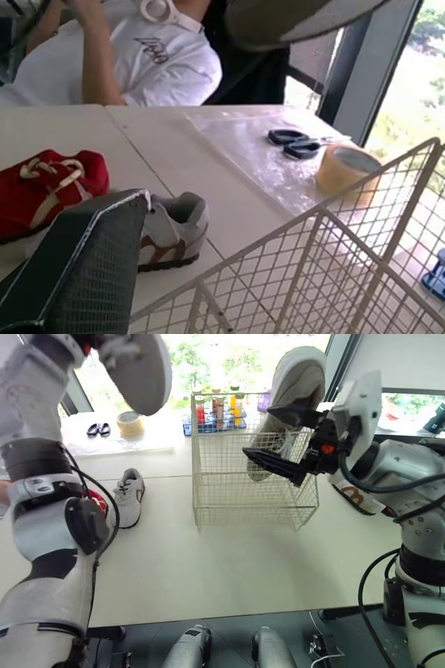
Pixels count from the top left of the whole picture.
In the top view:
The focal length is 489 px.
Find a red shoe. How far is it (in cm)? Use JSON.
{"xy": [8, 193], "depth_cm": 43.2}
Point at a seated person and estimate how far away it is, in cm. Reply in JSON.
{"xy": [144, 31], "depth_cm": 102.7}
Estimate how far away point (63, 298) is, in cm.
6.3
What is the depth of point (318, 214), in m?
0.28
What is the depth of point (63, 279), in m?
0.06
